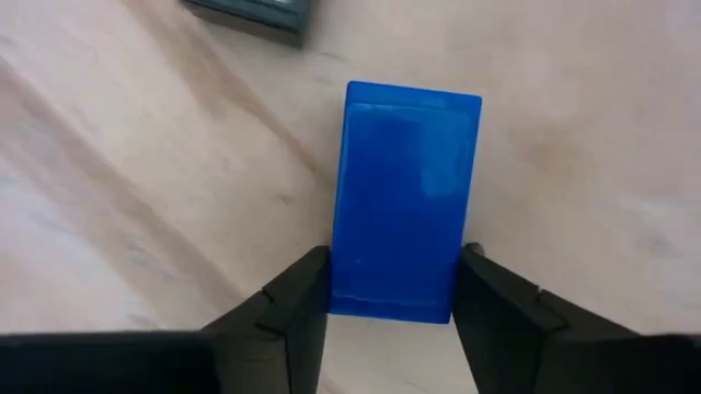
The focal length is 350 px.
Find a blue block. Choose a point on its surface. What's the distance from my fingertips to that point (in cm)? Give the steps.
Where the fingertips would meet: at (387, 259), depth ≈ 10.9 cm
Blue block: at (410, 126), depth ≈ 8.8 cm
Forward = object depth - fingertip depth = 8.8 - 10.9 = -2.1 cm
Right of the fingertips ≈ 0.4 cm
Down from the fingertips ≈ -3.7 cm
Straight-line distance = √(forward² + right² + down²) = √((-2.1)² + 0.4² + (-3.7)²) = 4.3 cm
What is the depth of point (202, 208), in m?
0.11
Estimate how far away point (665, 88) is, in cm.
10.9
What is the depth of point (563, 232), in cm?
11.5
